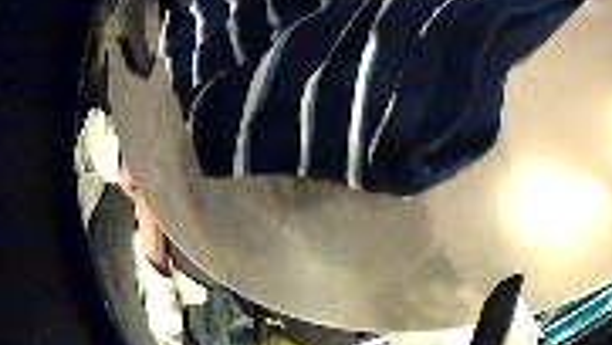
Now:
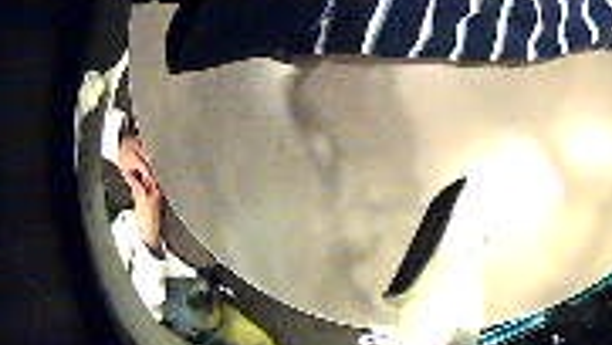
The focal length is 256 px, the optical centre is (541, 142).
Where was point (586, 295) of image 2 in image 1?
out of view
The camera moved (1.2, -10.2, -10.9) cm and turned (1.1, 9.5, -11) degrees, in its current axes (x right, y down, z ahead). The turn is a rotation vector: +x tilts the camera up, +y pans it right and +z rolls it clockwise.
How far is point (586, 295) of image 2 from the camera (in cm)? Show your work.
Same point in image 1: out of view, so can't triangulate
Estimated depth ≈ 43.7 cm
